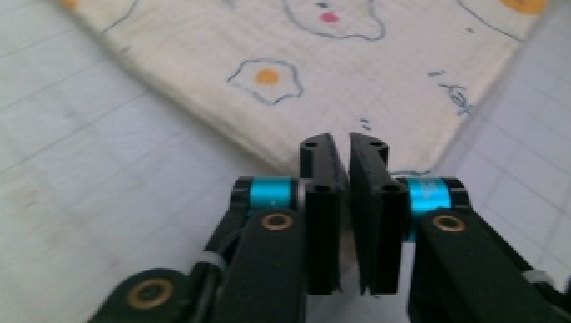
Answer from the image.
* **range to the spot at pixel (412,160) (cm):** 13.6
* **the spot at pixel (29,175) camera distance (cm):** 11.8
* **the spot at pixel (448,190) depth (from camera) (cm):** 7.9
* **the spot at pixel (570,203)/the spot at pixel (413,192) farther from lens:** spot at pixel (570,203)
* **the spot at pixel (370,57) camera range (cm):** 16.6
* **the spot at pixel (157,277) camera range (cm):** 6.0
* **3D distance between the spot at pixel (29,175) and the spot at pixel (412,160) (cm):** 13.1
